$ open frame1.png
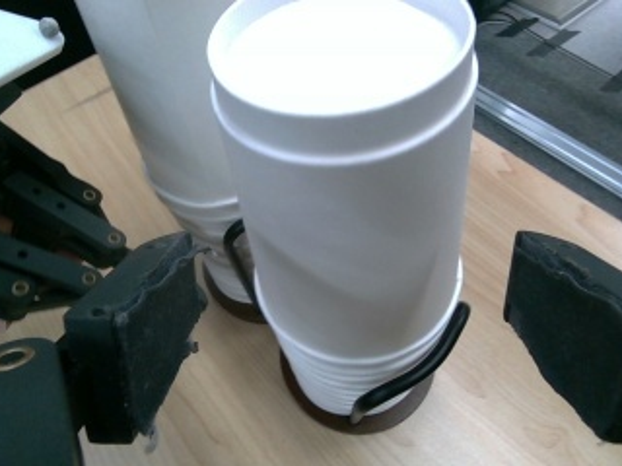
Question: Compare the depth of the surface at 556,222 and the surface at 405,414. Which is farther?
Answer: Between the surface at 556,222 and the surface at 405,414, the greater distance from the camera belongs to the surface at 556,222.

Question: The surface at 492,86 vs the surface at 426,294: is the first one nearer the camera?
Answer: no

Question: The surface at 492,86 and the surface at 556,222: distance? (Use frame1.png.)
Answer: The actual distance between the surface at 492,86 and the surface at 556,222 is close to 1205 millimetres.

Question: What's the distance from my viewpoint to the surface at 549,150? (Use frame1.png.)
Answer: The camera's distance to the surface at 549,150 comes out to 1220 millimetres.

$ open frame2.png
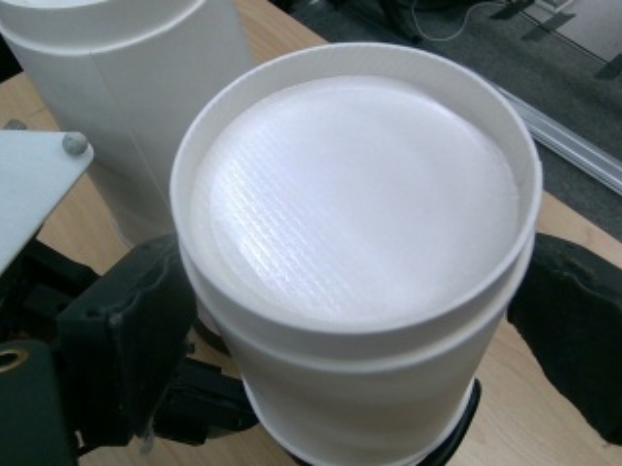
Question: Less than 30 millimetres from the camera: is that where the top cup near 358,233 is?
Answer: no

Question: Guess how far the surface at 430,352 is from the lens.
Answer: Measured from the camera, the surface at 430,352 is 63 millimetres away.

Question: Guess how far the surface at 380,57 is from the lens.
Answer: The picture puts the surface at 380,57 at a depth of 92 millimetres.

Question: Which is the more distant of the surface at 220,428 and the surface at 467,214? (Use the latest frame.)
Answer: Between the surface at 220,428 and the surface at 467,214, the greater distance from the camera belongs to the surface at 220,428.

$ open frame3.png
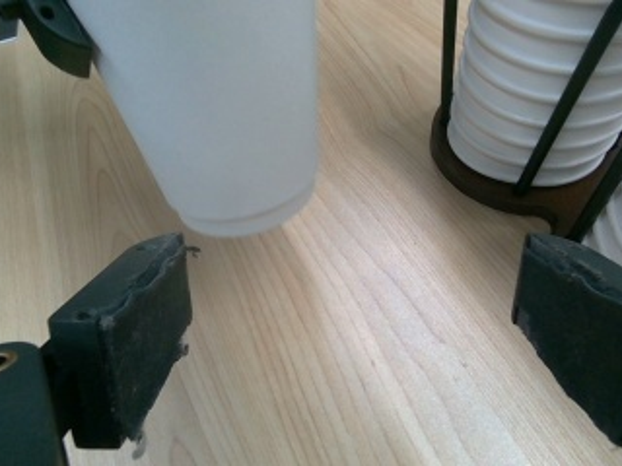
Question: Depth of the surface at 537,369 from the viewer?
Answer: The camera is separated from the surface at 537,369 by 185 millimetres.

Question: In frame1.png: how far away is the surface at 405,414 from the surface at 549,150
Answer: The Euclidean distance from the surface at 549,150 to the surface at 405,414 measures 1200 millimetres.

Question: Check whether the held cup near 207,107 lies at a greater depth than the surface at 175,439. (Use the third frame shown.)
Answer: no

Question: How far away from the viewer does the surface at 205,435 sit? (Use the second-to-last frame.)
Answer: The surface at 205,435 is at a depth of 163 millimetres.

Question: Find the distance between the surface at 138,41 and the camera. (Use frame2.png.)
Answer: From where the picture was taken, the surface at 138,41 is about 105 millimetres away.

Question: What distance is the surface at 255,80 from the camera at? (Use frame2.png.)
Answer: The depth of the surface at 255,80 is 76 millimetres.

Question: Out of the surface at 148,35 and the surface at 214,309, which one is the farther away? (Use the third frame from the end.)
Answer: Seen from the camera, of the surface at 148,35 and the surface at 214,309 the further one is the surface at 214,309.

